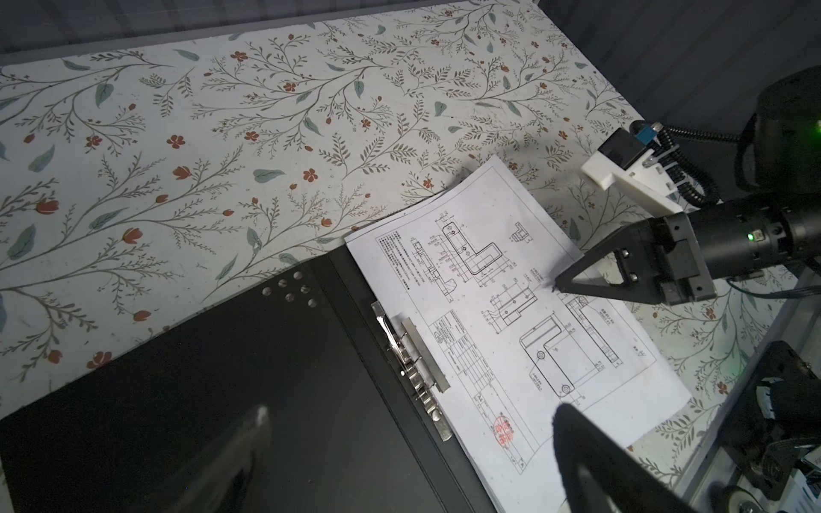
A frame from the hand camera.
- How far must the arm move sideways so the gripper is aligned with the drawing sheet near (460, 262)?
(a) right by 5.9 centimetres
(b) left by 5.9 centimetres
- (a) right by 5.9 centimetres
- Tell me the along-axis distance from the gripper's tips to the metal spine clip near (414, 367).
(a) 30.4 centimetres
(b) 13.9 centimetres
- (b) 13.9 centimetres
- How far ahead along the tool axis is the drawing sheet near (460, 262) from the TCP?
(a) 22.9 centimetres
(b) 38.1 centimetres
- (a) 22.9 centimetres
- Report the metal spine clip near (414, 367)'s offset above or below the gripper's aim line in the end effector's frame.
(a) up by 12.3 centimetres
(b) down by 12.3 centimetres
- (b) down by 12.3 centimetres
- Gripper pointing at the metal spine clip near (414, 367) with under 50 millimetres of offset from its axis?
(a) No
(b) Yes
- (a) No
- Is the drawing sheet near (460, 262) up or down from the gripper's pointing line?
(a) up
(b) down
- (b) down
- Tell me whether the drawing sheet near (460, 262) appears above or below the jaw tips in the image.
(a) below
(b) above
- (b) above
